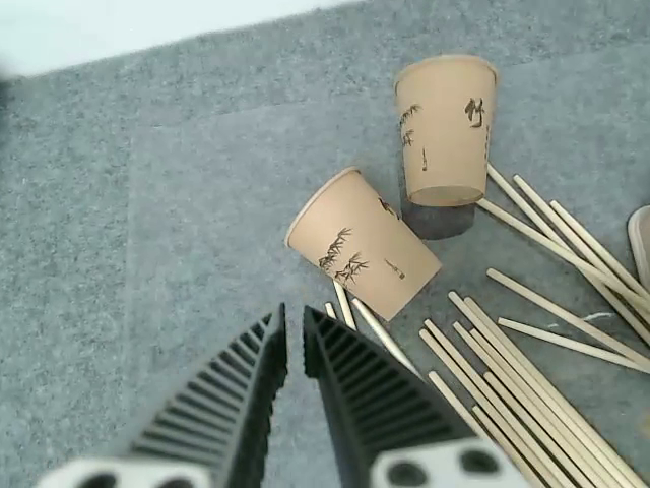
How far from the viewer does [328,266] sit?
0.938ft

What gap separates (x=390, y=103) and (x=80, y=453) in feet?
1.177

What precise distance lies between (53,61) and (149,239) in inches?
8.51

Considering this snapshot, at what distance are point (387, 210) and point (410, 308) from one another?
8.5 centimetres

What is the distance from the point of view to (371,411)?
0.291ft

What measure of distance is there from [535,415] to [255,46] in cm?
37.6

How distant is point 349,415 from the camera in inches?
3.47

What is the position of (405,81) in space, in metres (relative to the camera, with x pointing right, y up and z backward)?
(0.058, 0.114, -0.322)

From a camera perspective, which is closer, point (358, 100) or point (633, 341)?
point (633, 341)

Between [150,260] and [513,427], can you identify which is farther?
[150,260]

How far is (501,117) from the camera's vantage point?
0.370 metres

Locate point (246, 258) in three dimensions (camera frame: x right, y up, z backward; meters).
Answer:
(-0.060, -0.011, -0.360)

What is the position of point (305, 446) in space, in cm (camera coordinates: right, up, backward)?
(-1.2, -13.7, -31.3)

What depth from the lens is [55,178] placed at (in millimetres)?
407

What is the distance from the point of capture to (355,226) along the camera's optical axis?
0.273 meters

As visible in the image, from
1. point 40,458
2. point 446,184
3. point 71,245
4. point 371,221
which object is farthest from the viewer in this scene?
point 71,245

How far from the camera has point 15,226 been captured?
397 mm

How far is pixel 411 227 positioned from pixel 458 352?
0.318 feet

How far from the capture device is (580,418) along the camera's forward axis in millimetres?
292

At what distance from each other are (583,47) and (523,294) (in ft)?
0.718

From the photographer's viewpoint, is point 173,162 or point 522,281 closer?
point 522,281

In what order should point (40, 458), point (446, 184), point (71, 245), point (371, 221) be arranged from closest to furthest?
point (371, 221) < point (446, 184) < point (40, 458) < point (71, 245)

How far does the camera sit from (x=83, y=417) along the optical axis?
0.337 meters
